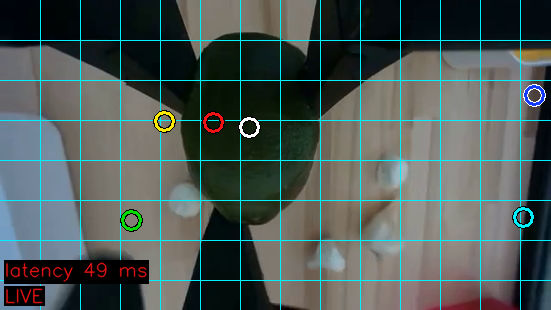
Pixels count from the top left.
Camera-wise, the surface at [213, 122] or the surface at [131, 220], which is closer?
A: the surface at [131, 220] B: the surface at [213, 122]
B
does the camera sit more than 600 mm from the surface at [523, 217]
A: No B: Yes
A
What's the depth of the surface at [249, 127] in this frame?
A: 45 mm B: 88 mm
B
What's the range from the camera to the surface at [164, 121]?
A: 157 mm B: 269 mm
B
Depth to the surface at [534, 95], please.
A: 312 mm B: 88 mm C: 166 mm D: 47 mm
A
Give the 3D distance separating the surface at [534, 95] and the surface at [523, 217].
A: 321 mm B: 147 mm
B
